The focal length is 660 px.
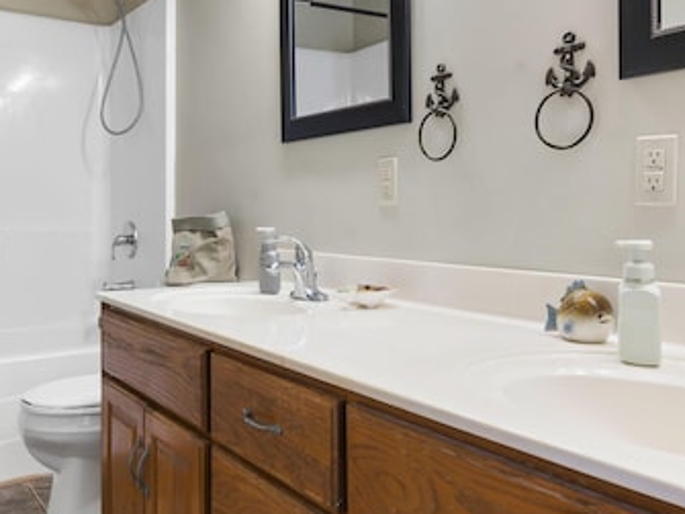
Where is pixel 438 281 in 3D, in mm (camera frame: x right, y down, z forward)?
(209, 52, 1462)

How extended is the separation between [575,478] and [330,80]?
1362 millimetres

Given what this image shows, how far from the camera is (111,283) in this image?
304cm

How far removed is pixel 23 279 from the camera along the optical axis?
2948mm

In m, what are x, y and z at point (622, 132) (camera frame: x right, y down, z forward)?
(0.48, -0.22, 1.14)

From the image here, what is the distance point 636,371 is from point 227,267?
141 centimetres

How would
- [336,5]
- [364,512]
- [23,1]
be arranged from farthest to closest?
[23,1] → [336,5] → [364,512]

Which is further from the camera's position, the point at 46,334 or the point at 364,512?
the point at 46,334

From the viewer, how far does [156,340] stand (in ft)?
4.78

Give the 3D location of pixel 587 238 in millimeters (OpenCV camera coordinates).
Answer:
(438, -35, 1201)

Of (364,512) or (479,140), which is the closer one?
(364,512)

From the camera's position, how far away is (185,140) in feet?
8.34

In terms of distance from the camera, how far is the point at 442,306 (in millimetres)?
1452

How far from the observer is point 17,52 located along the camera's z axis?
2.90 m

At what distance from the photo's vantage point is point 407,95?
5.02 feet

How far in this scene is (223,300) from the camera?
1.76 meters

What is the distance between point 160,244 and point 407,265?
1.43 metres

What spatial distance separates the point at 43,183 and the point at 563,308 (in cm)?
263

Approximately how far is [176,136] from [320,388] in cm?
187

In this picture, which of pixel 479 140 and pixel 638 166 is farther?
pixel 479 140

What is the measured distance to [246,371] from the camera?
44.6 inches

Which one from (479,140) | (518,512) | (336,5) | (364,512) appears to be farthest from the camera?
(336,5)

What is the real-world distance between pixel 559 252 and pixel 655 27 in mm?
415
